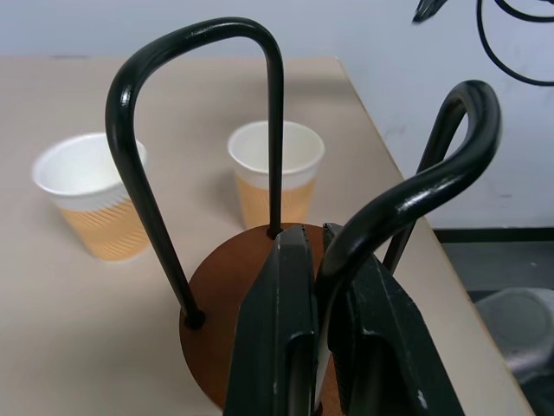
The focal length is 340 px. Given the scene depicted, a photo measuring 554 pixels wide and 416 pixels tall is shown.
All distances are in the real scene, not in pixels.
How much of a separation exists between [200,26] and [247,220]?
0.228 metres

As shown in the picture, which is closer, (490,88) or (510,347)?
(490,88)

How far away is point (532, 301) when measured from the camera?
0.367 meters

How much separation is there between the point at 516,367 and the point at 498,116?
408 millimetres

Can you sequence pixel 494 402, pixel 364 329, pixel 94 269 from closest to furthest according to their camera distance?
pixel 364 329 < pixel 494 402 < pixel 94 269

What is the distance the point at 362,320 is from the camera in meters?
0.061

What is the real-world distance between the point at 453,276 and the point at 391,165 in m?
0.153

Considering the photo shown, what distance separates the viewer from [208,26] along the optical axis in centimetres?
8.1

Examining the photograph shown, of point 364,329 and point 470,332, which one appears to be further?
point 470,332

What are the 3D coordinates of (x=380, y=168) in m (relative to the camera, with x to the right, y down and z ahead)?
(0.116, -0.047, 0.385)

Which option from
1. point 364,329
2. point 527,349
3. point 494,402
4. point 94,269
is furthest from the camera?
point 527,349

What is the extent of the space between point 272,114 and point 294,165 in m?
0.174

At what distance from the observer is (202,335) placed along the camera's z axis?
11.9cm

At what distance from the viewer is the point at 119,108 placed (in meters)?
0.071

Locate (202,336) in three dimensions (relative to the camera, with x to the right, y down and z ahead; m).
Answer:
(-0.026, 0.045, 0.119)

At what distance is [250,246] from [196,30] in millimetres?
91

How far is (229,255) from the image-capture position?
145 millimetres

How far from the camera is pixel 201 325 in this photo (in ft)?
0.396

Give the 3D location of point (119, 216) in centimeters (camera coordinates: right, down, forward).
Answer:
(-11.6, 0.5, 24.7)

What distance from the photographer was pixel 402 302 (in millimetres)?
66

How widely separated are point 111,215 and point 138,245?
0.047m

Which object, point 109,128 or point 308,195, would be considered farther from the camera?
point 308,195

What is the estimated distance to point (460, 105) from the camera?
3.11 inches
